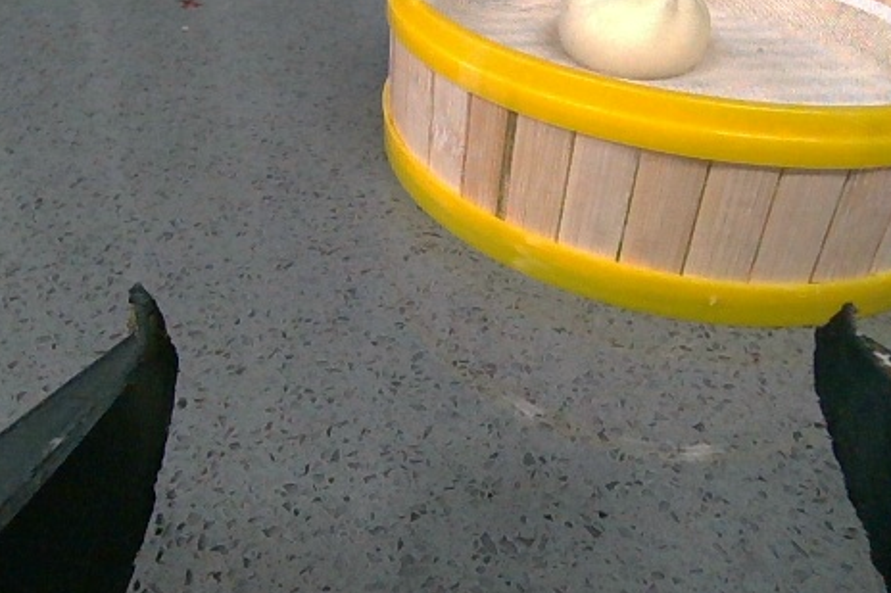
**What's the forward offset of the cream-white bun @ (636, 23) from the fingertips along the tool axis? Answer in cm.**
19.3 centimeters.

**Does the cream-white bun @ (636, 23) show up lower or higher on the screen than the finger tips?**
Higher.

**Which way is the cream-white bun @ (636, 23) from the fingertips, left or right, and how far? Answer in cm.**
Right: 7.0 centimeters.

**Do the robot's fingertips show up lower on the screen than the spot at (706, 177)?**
Yes.

